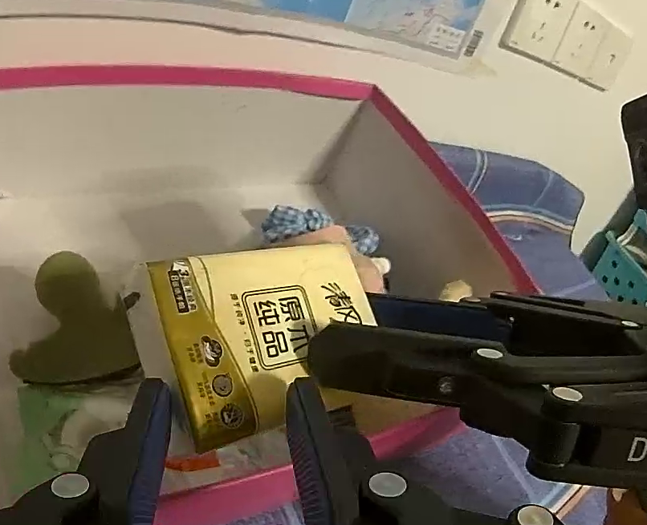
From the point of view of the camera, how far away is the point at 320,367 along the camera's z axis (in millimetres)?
133

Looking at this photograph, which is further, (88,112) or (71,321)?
(88,112)

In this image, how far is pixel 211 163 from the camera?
349mm

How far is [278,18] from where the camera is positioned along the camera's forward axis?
12.41 inches

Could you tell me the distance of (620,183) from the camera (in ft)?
2.552

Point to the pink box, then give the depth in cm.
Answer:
(421, 171), 33.5 cm

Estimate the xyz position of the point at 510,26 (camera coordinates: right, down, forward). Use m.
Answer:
(0.186, -0.219, 0.408)

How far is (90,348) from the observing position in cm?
19.9

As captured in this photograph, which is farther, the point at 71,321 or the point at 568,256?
the point at 568,256

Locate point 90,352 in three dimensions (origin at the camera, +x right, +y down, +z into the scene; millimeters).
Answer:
(-103, 41, 200)

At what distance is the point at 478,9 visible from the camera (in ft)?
1.255

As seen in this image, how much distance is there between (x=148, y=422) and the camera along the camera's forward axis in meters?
0.095

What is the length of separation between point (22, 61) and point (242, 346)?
25.7 cm

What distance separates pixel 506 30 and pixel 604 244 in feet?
2.105

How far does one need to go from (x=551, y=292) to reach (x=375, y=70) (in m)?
0.283

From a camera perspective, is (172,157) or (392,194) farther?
(392,194)

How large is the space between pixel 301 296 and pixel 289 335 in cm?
1.3

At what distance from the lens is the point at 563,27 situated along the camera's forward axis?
1.420 feet
